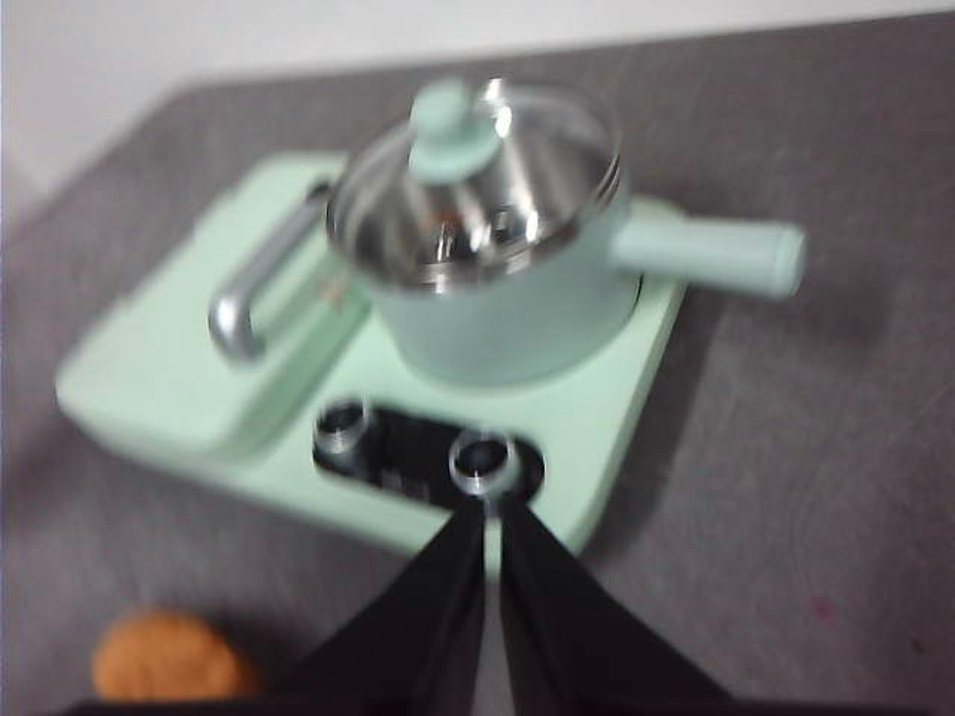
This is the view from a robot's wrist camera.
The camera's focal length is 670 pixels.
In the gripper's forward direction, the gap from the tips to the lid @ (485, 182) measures 0.22 meters.
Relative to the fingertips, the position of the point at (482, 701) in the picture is lower.
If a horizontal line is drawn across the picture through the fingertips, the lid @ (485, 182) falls above it.
